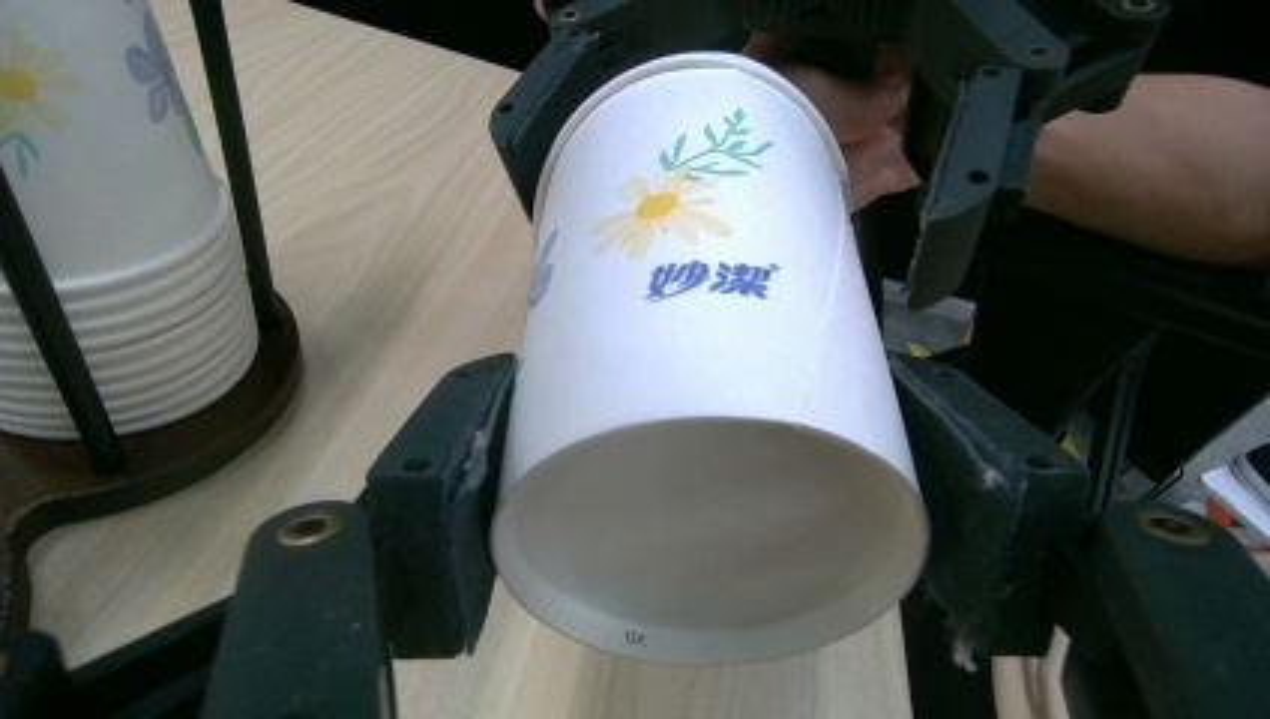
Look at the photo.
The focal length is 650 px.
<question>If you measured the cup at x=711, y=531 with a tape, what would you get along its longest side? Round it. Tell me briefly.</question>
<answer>9 centimeters or so.</answer>
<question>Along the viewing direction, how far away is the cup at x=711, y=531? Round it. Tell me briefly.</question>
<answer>Estimated at 7 centimeters.</answer>
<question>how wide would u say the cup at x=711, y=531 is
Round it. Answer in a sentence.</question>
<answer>I'd say 4 centimeters.</answer>
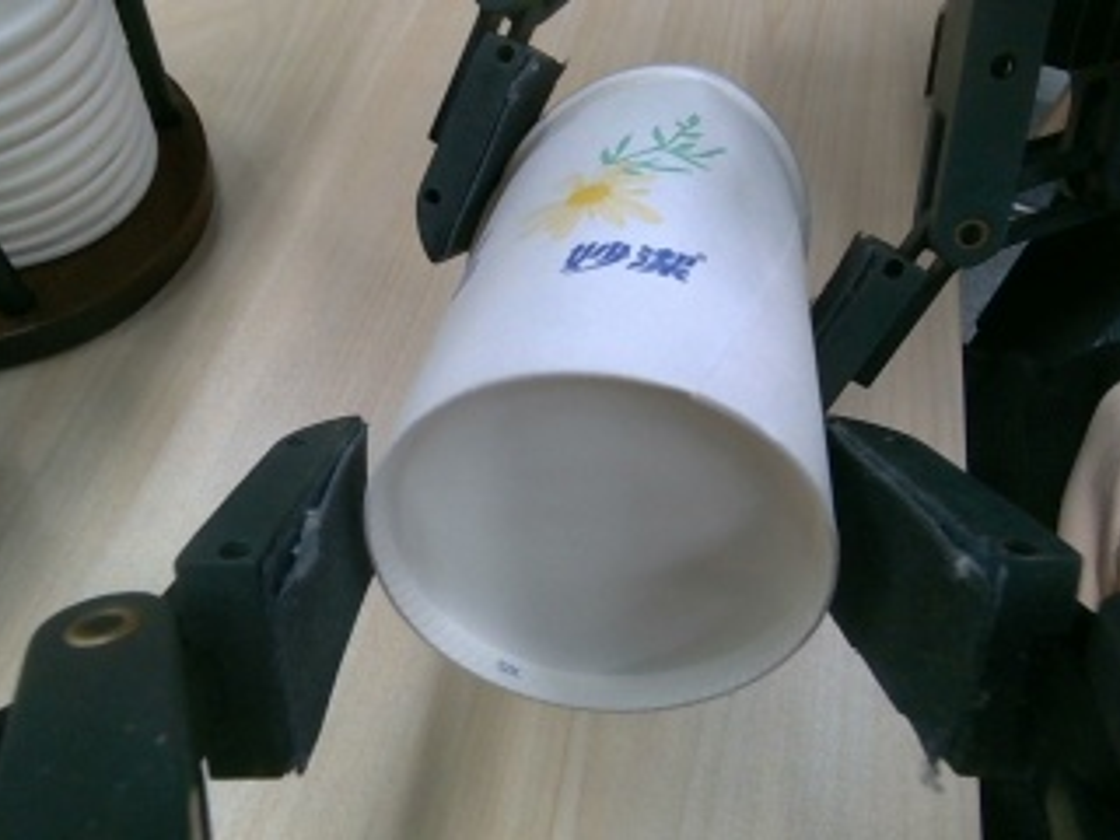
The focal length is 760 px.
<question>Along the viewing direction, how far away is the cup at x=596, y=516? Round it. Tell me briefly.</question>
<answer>Estimated at 8 centimeters.</answer>
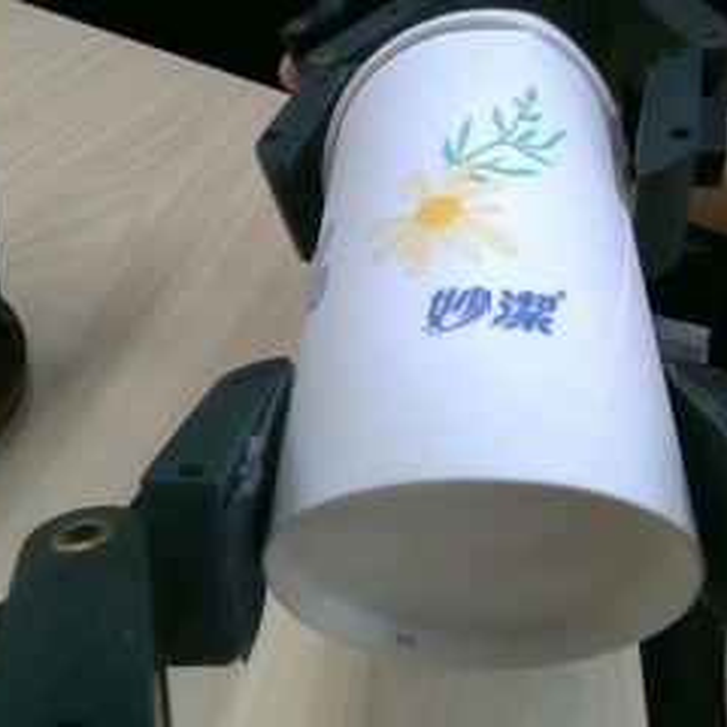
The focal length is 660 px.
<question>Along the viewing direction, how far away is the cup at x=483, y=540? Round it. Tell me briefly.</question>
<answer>Estimated at 7 centimeters.</answer>
